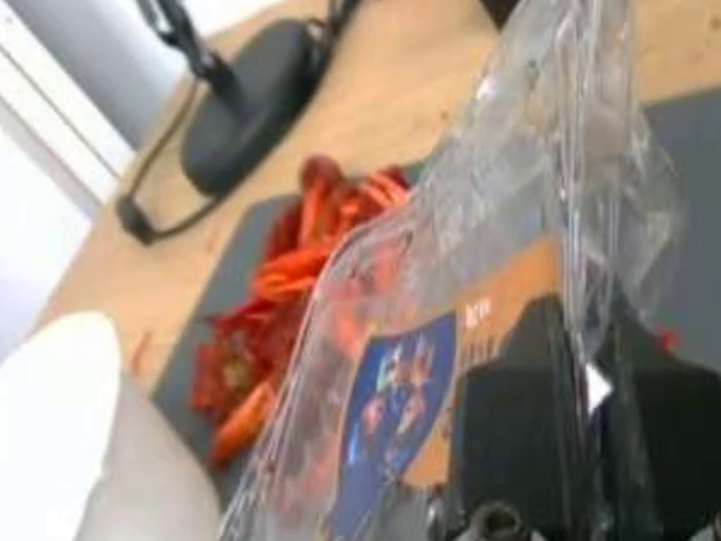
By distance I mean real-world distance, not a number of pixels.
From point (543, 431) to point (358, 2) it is 64.2 cm.
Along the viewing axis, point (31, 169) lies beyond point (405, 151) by 40.5 cm.
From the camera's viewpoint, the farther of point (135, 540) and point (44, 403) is point (44, 403).
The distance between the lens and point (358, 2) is 71.4 cm.
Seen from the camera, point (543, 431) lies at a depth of 10.3 cm.
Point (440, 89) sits 53.5 cm from the camera.
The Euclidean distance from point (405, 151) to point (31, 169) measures 55.6 cm.
